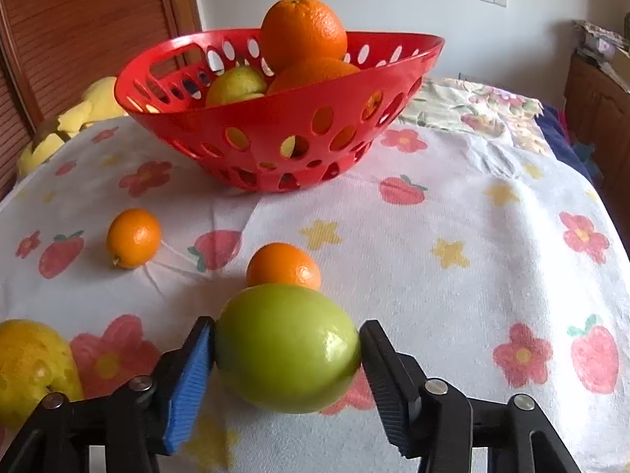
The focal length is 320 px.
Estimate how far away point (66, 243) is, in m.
0.211
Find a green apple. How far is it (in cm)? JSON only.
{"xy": [287, 347], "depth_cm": 9.4}
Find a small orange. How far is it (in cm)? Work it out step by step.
Location: (283, 266)
Edge pixels: (248, 264), (318, 267)
Apparent size = √((318 - 248)² + (267 - 264)²) = 70 px
Physical size ≈ 3.3 cm
Distance = focal length · physical size / apparent size = 320 · 3.3 / 70 = 15.1 cm
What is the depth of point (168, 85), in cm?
24.1
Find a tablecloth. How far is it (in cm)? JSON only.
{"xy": [475, 312], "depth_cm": 13.9}
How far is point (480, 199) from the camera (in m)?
0.196
